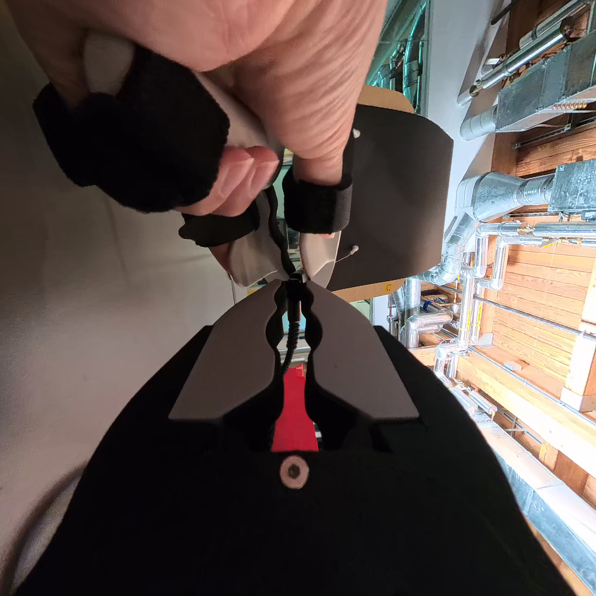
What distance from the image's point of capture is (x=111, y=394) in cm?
11.6

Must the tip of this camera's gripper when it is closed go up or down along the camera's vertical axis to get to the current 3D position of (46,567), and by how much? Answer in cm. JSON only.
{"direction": "down", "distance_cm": 5.2}

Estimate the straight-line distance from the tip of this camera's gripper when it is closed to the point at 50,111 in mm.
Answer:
110

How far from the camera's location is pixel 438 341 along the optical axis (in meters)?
3.478

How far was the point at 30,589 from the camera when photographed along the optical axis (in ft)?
0.130

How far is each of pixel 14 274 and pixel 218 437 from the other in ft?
0.268

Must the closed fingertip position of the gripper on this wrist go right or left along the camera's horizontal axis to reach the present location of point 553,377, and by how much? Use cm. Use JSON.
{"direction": "right", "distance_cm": 258.8}

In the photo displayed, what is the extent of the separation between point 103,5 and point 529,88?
291.2 centimetres

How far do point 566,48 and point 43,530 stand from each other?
287.3 cm

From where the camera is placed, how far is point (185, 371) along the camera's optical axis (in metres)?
0.077

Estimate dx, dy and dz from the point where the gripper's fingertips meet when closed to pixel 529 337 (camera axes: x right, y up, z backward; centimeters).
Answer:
(253.5, -44.3, -259.2)

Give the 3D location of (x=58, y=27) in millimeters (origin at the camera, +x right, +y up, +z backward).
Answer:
(-42, 47, -44)

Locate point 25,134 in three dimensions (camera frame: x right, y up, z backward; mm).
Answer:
(-93, 56, -85)

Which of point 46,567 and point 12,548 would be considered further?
point 12,548

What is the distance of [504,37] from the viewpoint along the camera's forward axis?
2376 mm

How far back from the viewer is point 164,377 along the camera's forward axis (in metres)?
0.075

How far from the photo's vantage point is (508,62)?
6.374ft

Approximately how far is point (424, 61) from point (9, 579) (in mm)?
3566

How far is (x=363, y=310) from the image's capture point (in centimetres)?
483.0

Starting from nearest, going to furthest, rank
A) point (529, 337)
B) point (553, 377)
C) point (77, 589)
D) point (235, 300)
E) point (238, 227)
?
point (77, 589) → point (238, 227) → point (235, 300) → point (553, 377) → point (529, 337)

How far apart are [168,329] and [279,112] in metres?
0.158

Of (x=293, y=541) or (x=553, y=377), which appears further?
(x=553, y=377)

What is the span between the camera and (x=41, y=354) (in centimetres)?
8.4

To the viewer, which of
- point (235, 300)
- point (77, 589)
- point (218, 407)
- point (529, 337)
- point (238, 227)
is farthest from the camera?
point (529, 337)

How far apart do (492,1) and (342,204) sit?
3.872 meters

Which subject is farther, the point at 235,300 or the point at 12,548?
the point at 235,300

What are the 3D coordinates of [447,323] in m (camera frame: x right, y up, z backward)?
(2.214, -0.385, -3.711)
